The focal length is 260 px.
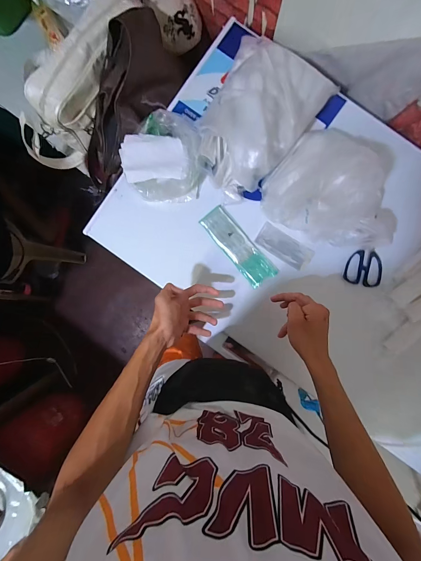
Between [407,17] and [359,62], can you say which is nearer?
[407,17]

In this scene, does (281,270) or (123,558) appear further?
(281,270)

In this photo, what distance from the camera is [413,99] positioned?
548 millimetres

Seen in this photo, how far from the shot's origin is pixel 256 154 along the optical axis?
0.502 meters

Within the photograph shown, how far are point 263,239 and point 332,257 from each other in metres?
0.158

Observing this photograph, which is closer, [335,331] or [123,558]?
[123,558]

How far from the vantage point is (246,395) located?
452 millimetres

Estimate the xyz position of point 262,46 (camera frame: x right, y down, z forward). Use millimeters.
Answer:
(97, -437, 492)

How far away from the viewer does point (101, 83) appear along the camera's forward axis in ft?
1.895

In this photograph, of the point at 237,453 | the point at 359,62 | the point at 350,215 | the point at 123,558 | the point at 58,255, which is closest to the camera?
the point at 123,558

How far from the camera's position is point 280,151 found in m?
0.531

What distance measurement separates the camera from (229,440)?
331mm

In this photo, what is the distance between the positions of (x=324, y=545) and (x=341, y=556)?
0.012 m

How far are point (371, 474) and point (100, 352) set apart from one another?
4.534 feet

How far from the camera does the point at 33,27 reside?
83.4cm

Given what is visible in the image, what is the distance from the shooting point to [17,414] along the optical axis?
103.9 cm

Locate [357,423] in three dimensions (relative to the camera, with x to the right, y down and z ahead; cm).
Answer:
(22.2, 21.6, 39.7)

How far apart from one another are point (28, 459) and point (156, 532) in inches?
47.44

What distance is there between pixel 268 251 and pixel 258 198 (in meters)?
0.115

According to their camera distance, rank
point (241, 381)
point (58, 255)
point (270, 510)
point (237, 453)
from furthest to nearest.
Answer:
point (58, 255) > point (241, 381) > point (237, 453) > point (270, 510)

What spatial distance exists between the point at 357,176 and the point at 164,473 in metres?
0.525

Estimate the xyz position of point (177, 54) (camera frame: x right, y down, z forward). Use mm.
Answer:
(-85, -589, 687)

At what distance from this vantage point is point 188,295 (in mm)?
525
